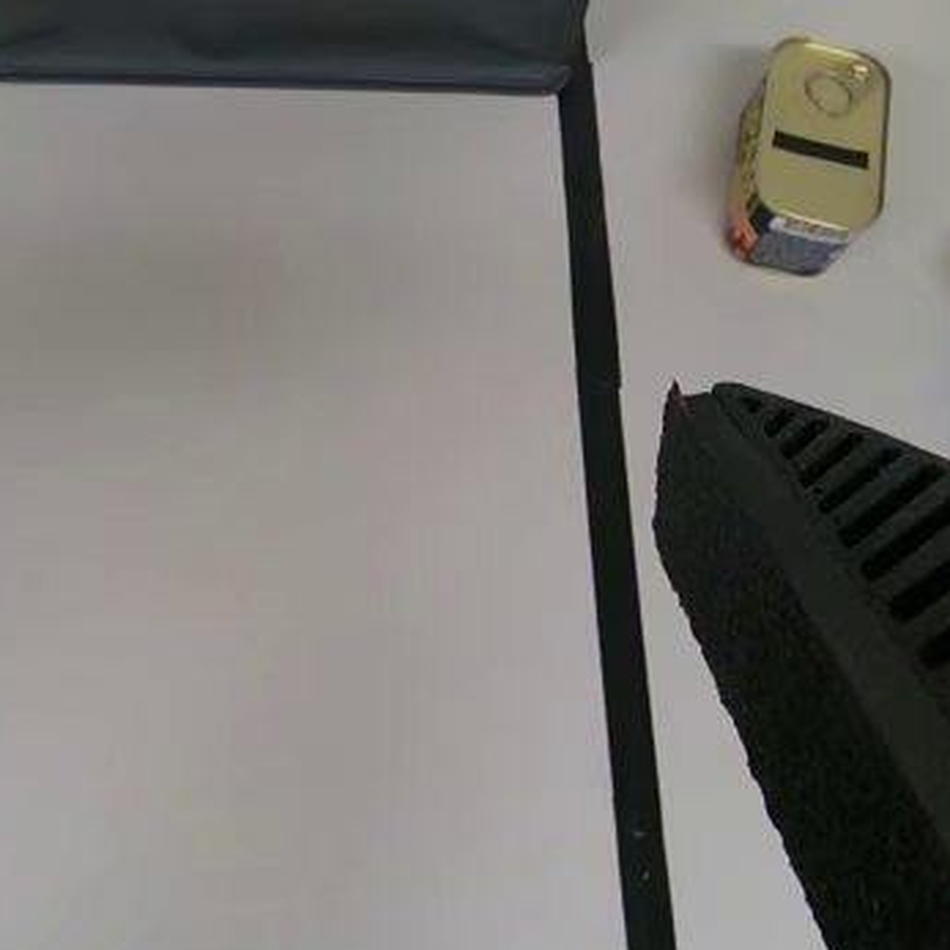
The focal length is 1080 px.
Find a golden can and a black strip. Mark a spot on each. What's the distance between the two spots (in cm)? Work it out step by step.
Golden can: at (814, 130), depth ≈ 47.5 cm
Black strip: at (650, 932), depth ≈ 38.5 cm
Gap across the image ≈ 32.2 cm
Depth gap = 47.5 - 38.5 = 9.0 cm
Total distance = sqrt(gap across the image^2 + depth gap^2) = sqrt(32.2^2 + 9.0^2) = 33.4 cm
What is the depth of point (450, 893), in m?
0.389
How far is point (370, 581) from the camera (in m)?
0.435
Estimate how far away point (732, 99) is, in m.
0.539
